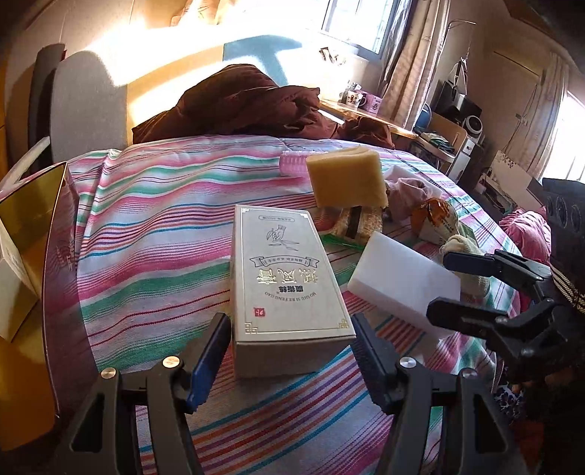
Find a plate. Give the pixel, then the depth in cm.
This image doesn't seem to have a plate in it.
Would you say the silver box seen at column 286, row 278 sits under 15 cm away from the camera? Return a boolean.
true
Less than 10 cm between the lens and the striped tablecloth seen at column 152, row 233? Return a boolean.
false
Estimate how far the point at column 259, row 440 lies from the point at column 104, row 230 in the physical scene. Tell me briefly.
About 20.0 cm, straight-line.
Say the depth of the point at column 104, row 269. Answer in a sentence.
I'd say 12.9 cm.
